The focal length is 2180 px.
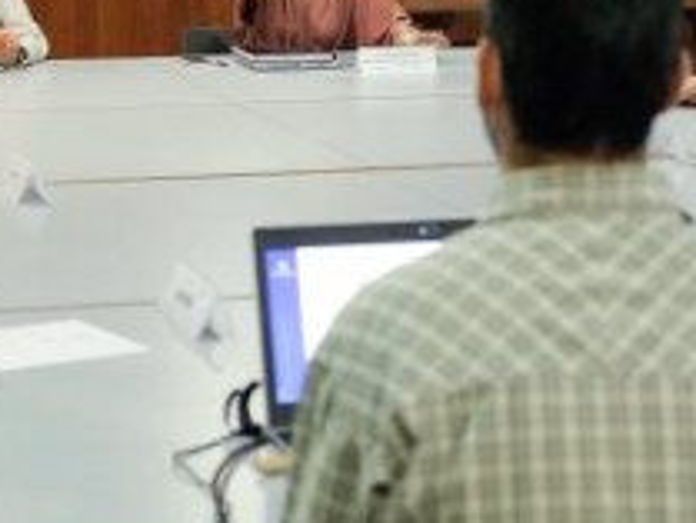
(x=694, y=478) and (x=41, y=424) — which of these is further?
(x=41, y=424)

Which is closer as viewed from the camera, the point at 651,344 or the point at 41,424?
the point at 651,344

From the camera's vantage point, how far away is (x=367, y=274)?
8.19ft

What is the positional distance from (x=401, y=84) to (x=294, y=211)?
1881 millimetres

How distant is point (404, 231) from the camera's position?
252 centimetres

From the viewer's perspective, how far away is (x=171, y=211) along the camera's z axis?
151 inches

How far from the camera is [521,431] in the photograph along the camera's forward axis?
158cm

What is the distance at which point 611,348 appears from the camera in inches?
63.0

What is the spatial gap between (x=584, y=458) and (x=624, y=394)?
56 millimetres

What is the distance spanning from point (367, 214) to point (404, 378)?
2227 millimetres

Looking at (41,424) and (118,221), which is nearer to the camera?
(41,424)

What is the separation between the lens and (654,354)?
160 cm

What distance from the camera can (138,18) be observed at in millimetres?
8371

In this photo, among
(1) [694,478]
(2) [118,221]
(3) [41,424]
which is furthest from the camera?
(2) [118,221]

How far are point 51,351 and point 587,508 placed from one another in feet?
4.45

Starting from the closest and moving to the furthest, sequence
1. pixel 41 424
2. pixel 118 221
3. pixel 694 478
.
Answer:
pixel 694 478
pixel 41 424
pixel 118 221

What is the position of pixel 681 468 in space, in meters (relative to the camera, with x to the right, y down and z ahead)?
(0.24, 0.15, 1.59)

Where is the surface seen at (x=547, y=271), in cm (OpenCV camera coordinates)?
(15, 1, 163)

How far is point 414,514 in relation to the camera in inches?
63.0

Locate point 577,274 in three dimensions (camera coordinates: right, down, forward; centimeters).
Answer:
(17, 1, 162)

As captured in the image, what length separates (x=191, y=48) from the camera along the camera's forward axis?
646cm

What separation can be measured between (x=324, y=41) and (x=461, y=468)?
192 inches

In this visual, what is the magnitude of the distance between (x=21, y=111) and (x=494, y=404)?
3.71 metres
